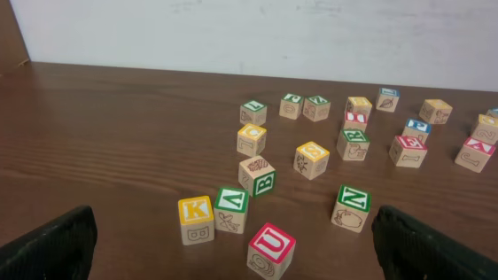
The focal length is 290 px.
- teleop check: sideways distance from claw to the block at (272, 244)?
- It's 34 mm to the right.
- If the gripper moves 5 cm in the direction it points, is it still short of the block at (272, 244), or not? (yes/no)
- Yes.
